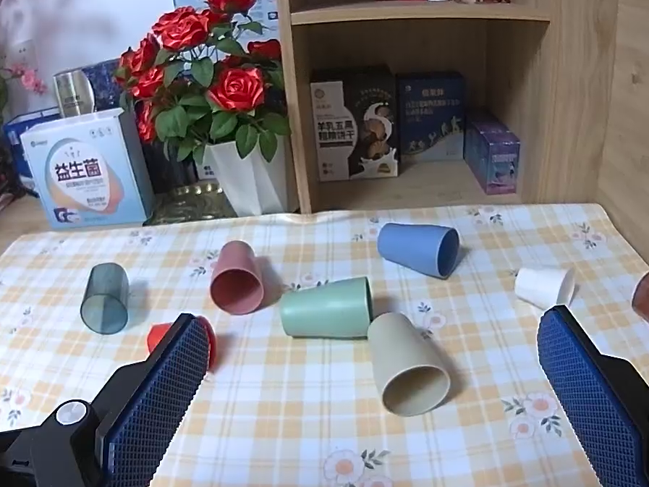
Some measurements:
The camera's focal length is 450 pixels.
Question: If a laser pointer's dot moved from the pink cup @ (237,283) to the teal cup @ (338,309) on a screen displaying this picture, would it travel left or right?
Options: left | right
Answer: right

Question: If a visual-servo error is the pink cup @ (237,283)'s pixel position minus the teal cup @ (338,309)'s, does the x part of that error point left or right?
Options: right | left
Answer: left

